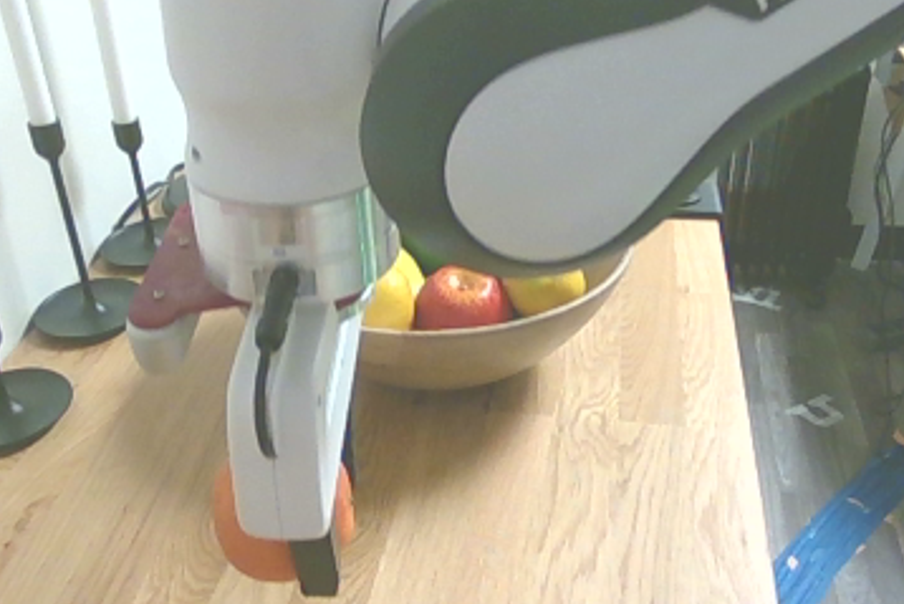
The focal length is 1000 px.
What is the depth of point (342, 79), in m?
0.364
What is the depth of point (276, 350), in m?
0.365
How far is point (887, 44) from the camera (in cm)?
28.6
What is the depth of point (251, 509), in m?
0.391
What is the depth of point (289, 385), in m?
0.373
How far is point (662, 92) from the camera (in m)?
0.277
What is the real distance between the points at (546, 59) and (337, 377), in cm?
20.1
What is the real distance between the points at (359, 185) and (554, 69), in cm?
13.9
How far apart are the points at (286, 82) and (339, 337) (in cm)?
13.5
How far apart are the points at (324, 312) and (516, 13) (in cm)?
17.2
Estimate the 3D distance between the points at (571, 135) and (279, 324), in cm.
14.5
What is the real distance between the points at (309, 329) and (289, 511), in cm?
7.1
